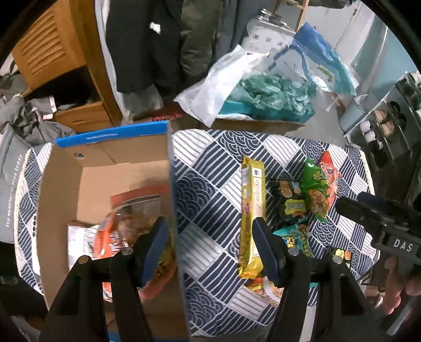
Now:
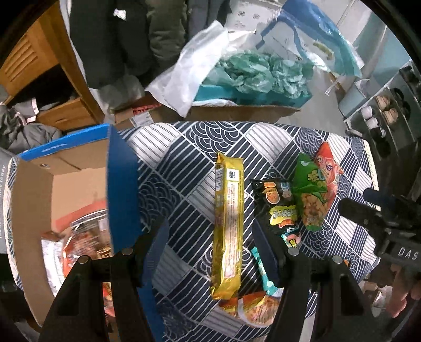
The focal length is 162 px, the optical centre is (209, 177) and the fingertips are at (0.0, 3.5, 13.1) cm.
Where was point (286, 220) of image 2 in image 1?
[297, 211]
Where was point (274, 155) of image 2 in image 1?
[286, 161]
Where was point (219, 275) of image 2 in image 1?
[247, 255]
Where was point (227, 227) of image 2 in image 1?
[254, 213]
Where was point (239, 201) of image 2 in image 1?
[262, 193]
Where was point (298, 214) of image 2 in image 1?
[307, 207]
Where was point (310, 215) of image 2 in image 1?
[317, 205]
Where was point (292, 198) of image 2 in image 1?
[301, 194]
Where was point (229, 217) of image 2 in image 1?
[255, 205]
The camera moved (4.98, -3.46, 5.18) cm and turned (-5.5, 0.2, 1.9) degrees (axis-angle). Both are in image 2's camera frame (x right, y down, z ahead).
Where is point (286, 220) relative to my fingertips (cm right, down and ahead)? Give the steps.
Match in image 1: (297, 211)
Lens distortion: large, but it has little effect on this depth
With the camera's turn undone = (297, 211) rotated by (5.5, -0.2, -1.9) degrees = (296, 192)
Parallax in y = 192 - 220 = -28 px
Pixels from centre = 192 - 177 = 15 px
Depth = (focal length * move down - pixels from centre * move ahead) / parallax = (162 * (-3.46) - 15 * 5.18) / (-28) = (-560.52 - 77.7) / (-28) = -638.22 / (-28) = 22.8 cm
Right of the camera ≈ 12.1 cm
Down from the camera ≈ 6.8 cm
From the fingertips = (right, down, depth) - fingertips = (12.1, 6.8, 22.8) - (0.0, 3.5, 13.1) = (12.1, 3.3, 9.7) cm
Is that point where the fingertips would close? no
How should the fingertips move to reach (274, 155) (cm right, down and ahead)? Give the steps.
Match in image 1: (286, 161)
Lens distortion: too large to triangulate
Depth ≈ 27.7 cm
Right of the camera ≈ 12.0 cm
Down from the camera ≈ -4.0 cm
From the fingertips = (right, down, depth) - fingertips = (12.0, -4.0, 27.7) - (0.0, 3.5, 13.1) = (12.0, -7.5, 14.6) cm
Is that point where the fingertips would close? no
